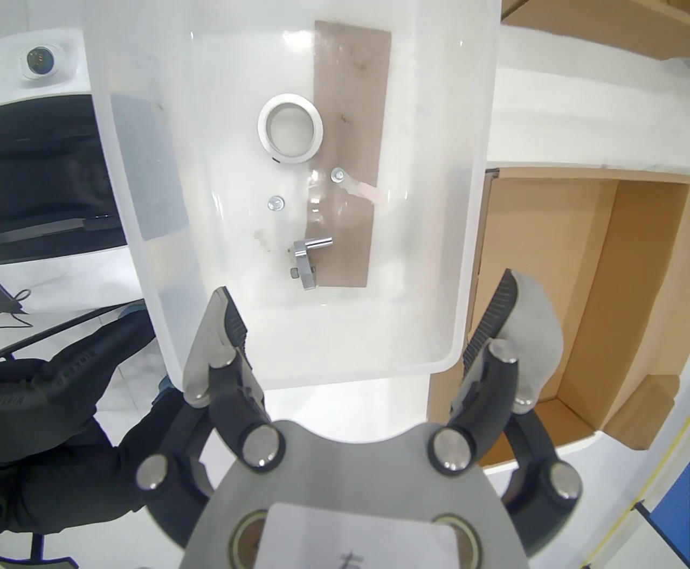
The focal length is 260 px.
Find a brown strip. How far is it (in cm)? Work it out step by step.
Position in the image: (350, 108)
Endpoints: (330, 286), (353, 26)
Size in the image = √((353 - 330)² + (286 - 26)²) = 261 px
True size ≈ 21.6 cm
Distance = focal length · true size / size in the image = 260 · 21.6 / 261 = 21.5 cm
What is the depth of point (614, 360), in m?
0.29
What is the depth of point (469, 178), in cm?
15.0
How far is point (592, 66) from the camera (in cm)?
22.4
